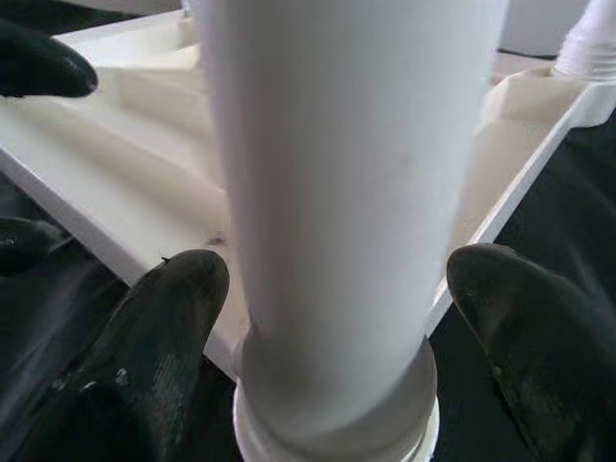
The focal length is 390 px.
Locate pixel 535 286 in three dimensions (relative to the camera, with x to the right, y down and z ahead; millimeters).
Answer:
(41, 11, 71)

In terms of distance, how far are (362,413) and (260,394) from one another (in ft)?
0.07

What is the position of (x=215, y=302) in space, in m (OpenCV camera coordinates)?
(-0.022, 0.018, 0.090)

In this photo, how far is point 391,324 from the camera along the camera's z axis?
70mm

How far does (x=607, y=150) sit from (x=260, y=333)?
30.8cm

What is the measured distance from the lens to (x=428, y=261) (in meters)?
0.07

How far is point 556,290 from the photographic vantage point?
6.8 centimetres

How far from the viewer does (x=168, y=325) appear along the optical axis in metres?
0.07

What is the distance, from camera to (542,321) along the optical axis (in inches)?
2.59

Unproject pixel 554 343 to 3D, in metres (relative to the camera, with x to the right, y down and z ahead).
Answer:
(0.040, 0.019, 0.063)

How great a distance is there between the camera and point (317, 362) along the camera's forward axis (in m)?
0.07

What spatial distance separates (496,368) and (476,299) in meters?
0.01

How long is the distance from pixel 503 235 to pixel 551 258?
0.075 feet

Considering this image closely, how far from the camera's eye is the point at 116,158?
10.05 inches

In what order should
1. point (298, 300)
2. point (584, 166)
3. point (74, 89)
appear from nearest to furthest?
point (298, 300) → point (74, 89) → point (584, 166)

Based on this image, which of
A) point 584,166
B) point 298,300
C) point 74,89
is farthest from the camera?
point 584,166

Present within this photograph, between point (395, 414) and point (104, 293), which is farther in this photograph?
point (104, 293)

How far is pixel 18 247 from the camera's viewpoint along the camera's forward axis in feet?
0.38

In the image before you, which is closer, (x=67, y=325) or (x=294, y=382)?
(x=294, y=382)

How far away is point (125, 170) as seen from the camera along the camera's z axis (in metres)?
0.24

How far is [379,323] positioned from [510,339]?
0.02 m

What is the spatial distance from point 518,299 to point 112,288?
0.578 feet

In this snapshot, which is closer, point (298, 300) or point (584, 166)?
point (298, 300)
